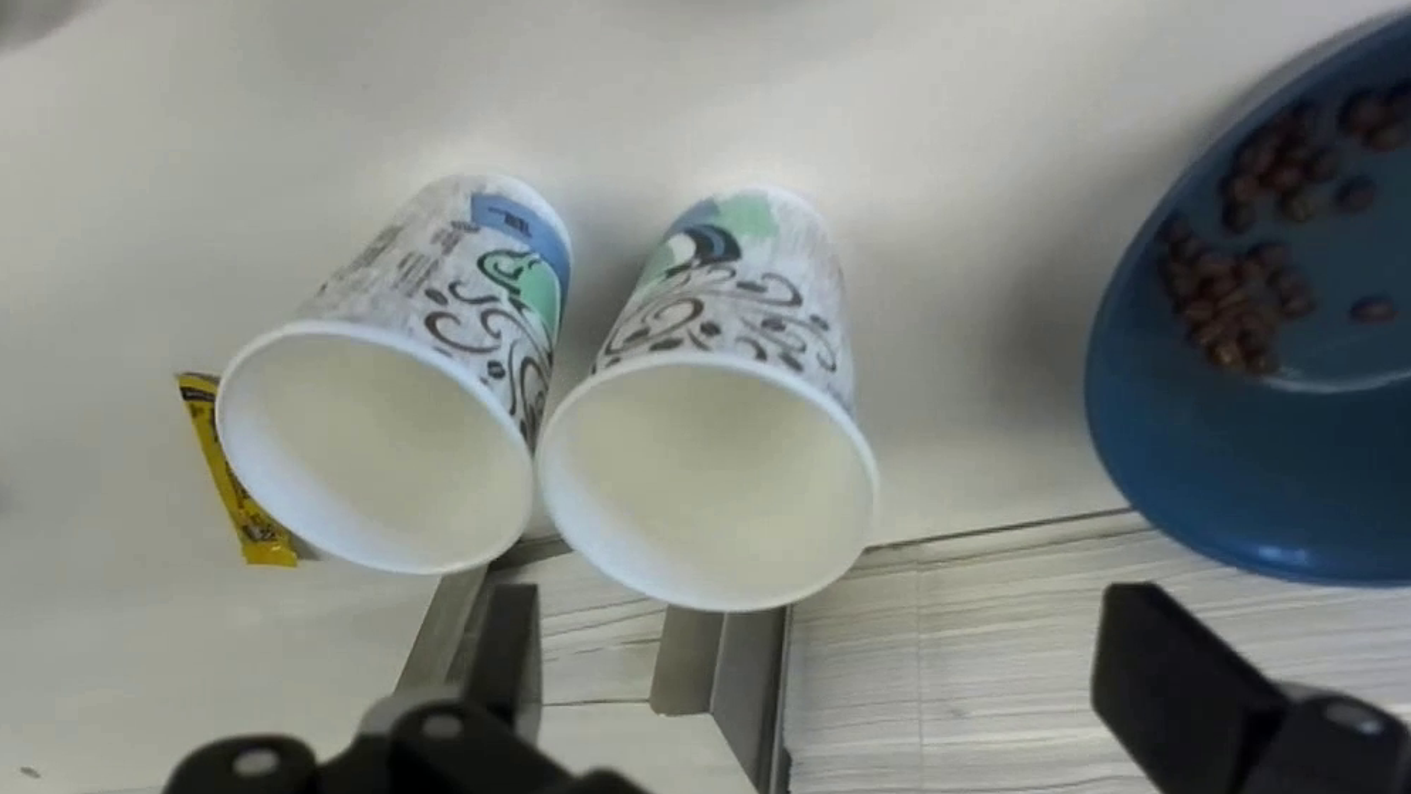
### What's the camera's distance to the blue bowl located at [1333, 472]?
Around 0.331 m

### Determine the length of the paper cup located at [386, 394].
Around 0.114 m

### I'd like to know the width of the paper cup located at [386, 394].
Around 0.078 m

